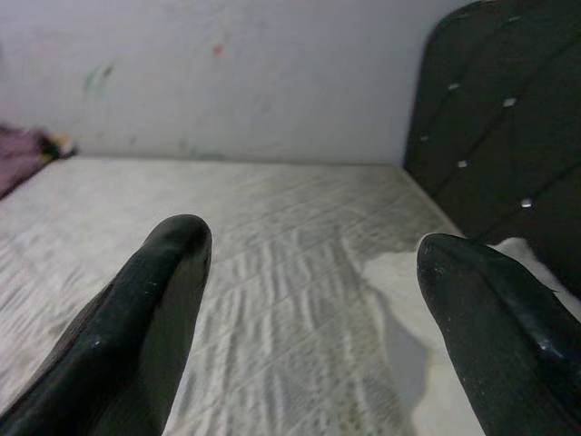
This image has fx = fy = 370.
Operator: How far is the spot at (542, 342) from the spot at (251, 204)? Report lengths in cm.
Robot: 101cm
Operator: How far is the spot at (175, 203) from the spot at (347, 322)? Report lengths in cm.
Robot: 62cm
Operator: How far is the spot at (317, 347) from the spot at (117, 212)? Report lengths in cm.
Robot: 67cm
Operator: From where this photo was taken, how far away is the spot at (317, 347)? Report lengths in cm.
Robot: 60cm
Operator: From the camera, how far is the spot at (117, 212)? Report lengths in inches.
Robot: 38in
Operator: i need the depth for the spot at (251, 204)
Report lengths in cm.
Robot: 105cm
